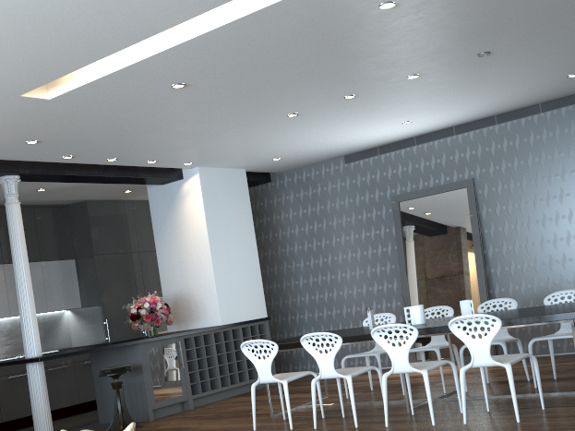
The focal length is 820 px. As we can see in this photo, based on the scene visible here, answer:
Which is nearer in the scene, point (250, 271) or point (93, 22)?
point (93, 22)

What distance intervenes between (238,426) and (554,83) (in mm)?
4882

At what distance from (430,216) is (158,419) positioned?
4.24 metres

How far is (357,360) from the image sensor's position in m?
11.3

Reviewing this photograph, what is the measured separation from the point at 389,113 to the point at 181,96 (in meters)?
2.83

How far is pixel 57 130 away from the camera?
25.2 feet

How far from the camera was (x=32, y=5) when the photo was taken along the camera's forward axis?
15.5 feet

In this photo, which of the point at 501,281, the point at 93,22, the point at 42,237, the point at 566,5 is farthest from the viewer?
the point at 42,237

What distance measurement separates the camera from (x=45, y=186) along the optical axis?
10.5 meters

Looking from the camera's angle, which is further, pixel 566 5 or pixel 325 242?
pixel 325 242

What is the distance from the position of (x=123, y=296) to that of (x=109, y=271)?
43 cm

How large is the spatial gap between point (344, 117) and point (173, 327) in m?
3.90

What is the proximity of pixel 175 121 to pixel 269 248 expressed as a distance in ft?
15.0

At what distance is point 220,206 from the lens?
35.5 ft

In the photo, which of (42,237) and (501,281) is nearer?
(501,281)

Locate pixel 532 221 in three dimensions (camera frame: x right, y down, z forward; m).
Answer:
(2.94, 0.08, 9.76)

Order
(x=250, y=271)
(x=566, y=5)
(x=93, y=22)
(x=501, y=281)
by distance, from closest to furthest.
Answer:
(x=93, y=22) < (x=566, y=5) < (x=501, y=281) < (x=250, y=271)

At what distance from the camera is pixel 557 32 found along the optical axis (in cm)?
681

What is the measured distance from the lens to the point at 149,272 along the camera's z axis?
12677 mm

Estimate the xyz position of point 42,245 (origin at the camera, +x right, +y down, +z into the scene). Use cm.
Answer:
(-347, 43, 1176)

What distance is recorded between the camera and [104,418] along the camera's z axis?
9.78 meters

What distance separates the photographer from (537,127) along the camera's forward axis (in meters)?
9.72

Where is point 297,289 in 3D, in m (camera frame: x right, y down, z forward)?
(0.15, 1.08, 11.95)
